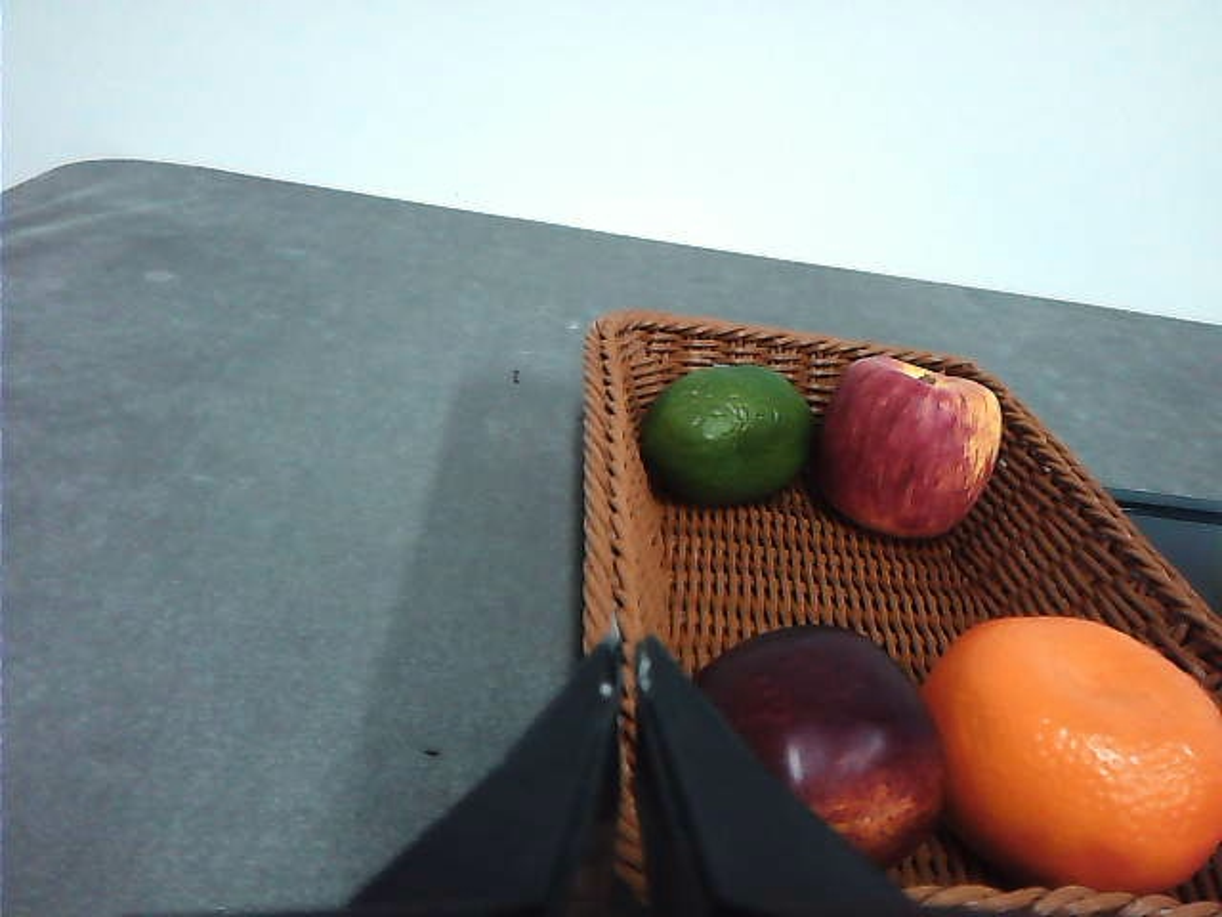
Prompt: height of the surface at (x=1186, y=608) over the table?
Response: roughly 63 mm

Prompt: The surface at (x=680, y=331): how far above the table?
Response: roughly 61 mm

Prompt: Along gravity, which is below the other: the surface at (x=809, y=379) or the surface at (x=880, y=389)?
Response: the surface at (x=809, y=379)

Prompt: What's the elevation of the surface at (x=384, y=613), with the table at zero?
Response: roughly 0 mm

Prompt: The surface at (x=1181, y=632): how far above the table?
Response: roughly 57 mm

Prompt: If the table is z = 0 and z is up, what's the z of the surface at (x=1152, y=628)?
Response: roughly 52 mm

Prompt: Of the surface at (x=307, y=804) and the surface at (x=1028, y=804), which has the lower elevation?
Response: the surface at (x=307, y=804)

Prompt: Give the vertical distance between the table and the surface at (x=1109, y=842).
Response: roughly 53 mm

